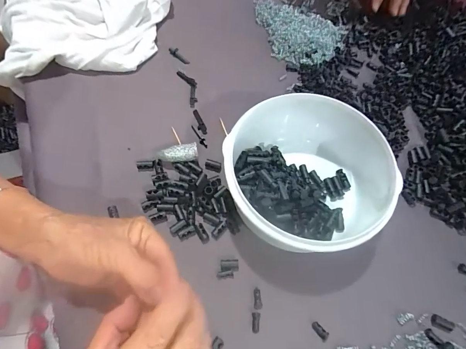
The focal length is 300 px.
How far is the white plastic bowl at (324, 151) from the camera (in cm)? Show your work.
Edge pixels: (225, 175), (402, 176)
Real span: about 18.5 cm
Apparent span = sqrt((402 - 225)^2 + (176 - 175)^2) = 177 px
Distance from the camera = focal length * real span / apparent span = 300 * 18.5 / 177 = 31.4 cm
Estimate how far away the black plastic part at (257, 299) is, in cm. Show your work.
Edge pixels: (257, 287), (258, 309)
Real span: about 2.2 cm
Apparent span = sqrt((258 - 257)^2 + (309 - 287)^2) = 22 px
Distance from the camera = focal length * real span / apparent span = 300 * 2.2 / 22 = 30.0 cm
